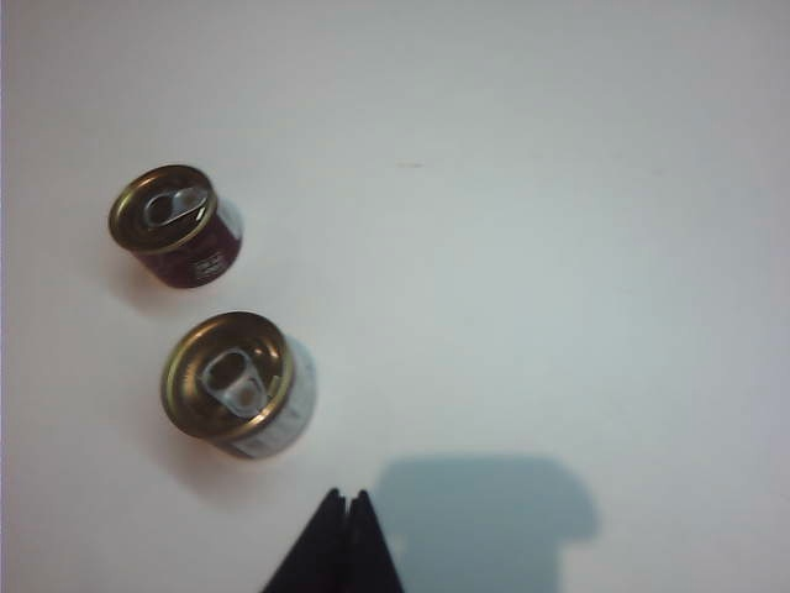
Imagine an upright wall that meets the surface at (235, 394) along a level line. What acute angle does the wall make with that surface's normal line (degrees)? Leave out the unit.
4
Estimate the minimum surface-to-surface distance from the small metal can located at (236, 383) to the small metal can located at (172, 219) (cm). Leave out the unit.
5
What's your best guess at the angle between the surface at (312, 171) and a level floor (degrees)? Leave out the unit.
0
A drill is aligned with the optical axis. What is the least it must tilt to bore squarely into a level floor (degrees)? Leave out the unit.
31
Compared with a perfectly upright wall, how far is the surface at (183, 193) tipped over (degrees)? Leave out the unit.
90
